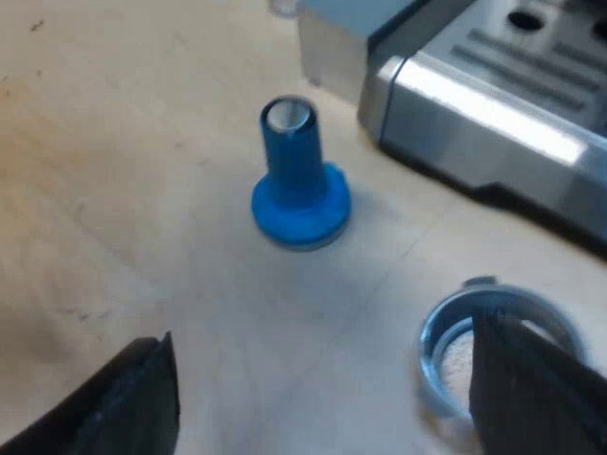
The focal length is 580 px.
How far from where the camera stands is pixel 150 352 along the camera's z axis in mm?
98

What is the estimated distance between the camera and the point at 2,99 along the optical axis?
37.6 cm

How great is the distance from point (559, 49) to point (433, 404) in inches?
7.06

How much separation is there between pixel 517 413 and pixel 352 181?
0.759ft

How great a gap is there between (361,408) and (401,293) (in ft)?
0.191

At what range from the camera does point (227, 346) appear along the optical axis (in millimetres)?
266

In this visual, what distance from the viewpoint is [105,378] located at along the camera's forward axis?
89 mm

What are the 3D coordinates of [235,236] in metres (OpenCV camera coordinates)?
(-0.035, 0.004, 0.302)

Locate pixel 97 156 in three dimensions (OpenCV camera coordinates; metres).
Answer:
(-0.118, -0.041, 0.342)

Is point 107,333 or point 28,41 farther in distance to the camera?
point 28,41

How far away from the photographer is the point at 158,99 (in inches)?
14.44

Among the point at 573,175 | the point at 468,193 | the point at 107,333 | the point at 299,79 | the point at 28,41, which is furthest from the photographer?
the point at 28,41

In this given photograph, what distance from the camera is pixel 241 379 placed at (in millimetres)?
256

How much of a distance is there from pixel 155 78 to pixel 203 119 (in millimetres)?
52

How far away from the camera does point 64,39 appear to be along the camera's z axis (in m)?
0.408

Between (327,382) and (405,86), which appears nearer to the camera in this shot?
(327,382)

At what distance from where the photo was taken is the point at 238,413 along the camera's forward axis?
247mm

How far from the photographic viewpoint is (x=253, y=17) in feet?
1.342

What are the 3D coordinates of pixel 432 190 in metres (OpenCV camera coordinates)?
(0.069, -0.020, 0.310)

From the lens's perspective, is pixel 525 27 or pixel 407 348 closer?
pixel 407 348

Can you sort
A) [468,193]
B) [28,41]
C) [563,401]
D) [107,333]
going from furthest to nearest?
[28,41], [468,193], [107,333], [563,401]

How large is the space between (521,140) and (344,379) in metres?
0.130

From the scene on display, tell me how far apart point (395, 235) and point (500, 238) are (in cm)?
5.1
